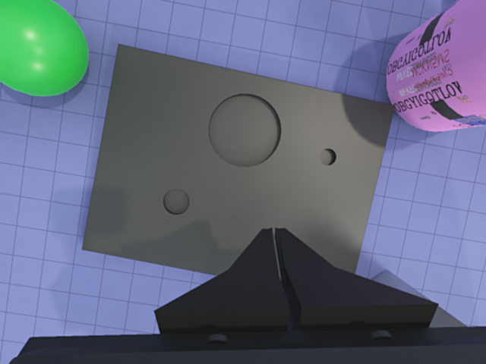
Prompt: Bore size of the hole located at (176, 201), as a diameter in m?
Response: 0.018

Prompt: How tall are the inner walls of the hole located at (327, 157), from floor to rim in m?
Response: 0.005

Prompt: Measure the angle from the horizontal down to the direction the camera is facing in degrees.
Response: 86

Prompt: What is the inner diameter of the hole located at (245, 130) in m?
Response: 0.050

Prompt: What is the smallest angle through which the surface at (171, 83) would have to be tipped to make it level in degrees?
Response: 0

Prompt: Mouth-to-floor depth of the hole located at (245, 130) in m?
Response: 0.005

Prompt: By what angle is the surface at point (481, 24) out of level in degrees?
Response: 90

